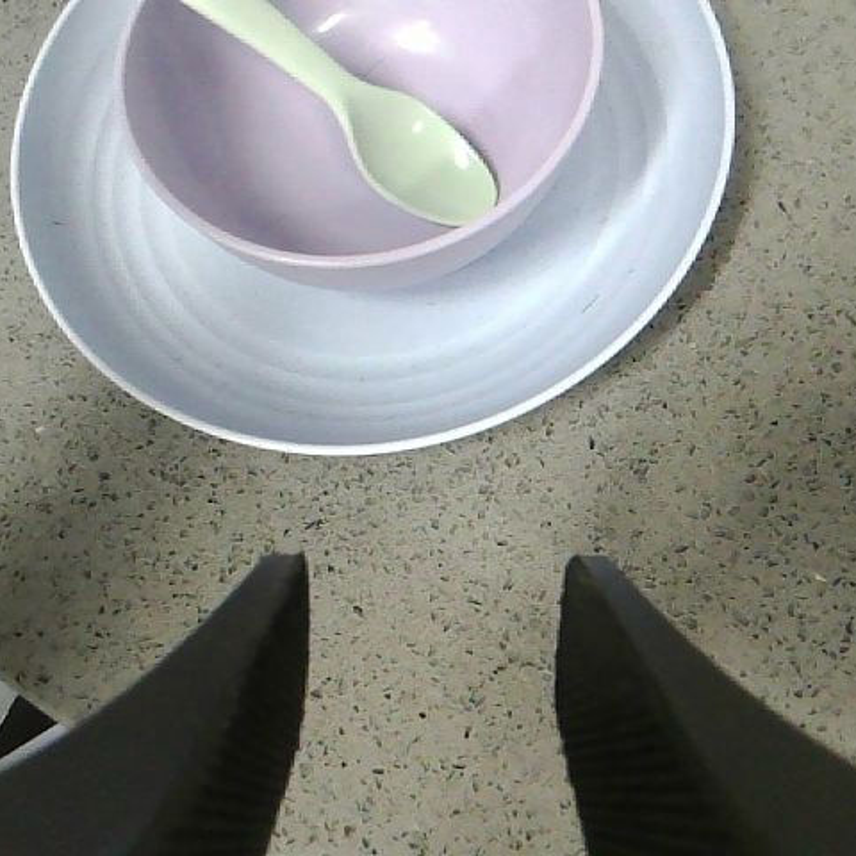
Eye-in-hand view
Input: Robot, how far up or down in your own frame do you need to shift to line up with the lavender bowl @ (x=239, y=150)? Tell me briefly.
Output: Move 4.5 centimeters up.
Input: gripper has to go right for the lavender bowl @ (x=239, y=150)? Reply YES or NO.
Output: NO
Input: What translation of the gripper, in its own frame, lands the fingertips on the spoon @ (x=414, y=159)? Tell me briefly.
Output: Move the gripper 0.6 centimeters to the left, 4.1 centimeters up and 18.8 centimeters forward.
